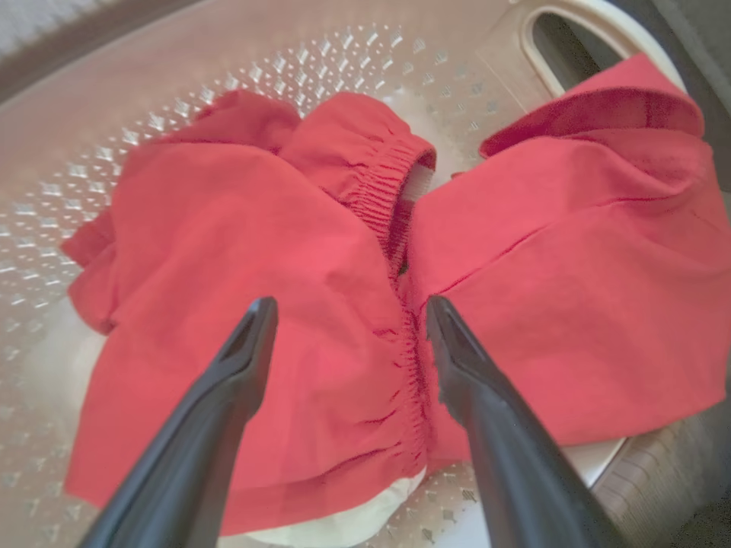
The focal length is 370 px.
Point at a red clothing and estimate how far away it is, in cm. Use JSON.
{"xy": [569, 240], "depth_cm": 13.7}
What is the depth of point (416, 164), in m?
0.18
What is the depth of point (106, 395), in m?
0.13
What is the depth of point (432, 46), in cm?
18.7
